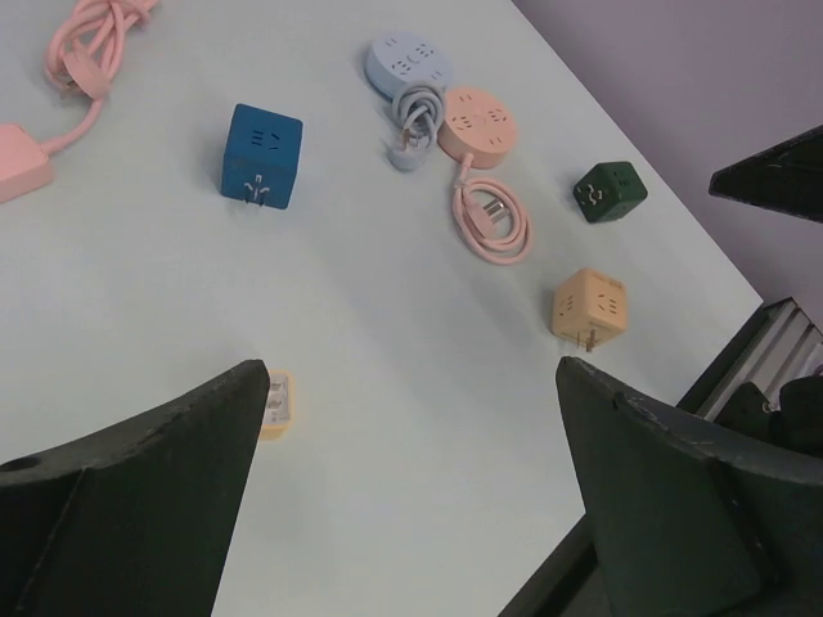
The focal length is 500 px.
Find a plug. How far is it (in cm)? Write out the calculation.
Pixel: (261, 157)
Edges: (252, 201), (271, 112)
Size in the image = sqrt((271 - 252)^2 + (201 - 112)^2) = 91 px
True size: about 7.8 cm
Distance = focal length * true size / size in the image = 500 * 7.8 / 91 = 42.9 cm
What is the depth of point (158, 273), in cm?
39.8
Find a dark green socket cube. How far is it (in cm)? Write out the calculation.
Pixel: (610, 192)
Edges: (581, 207), (637, 174)
Size in the image = sqrt((637 - 581)^2 + (207 - 174)^2) = 65 px
True size: about 7.6 cm
Distance = focal length * true size / size in the image = 500 * 7.6 / 65 = 58.5 cm
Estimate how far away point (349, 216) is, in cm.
49.1
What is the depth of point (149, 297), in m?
0.39
